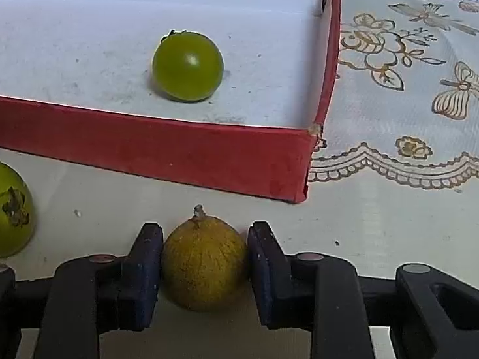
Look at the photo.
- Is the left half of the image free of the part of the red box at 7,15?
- no
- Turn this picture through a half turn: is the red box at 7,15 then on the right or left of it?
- right
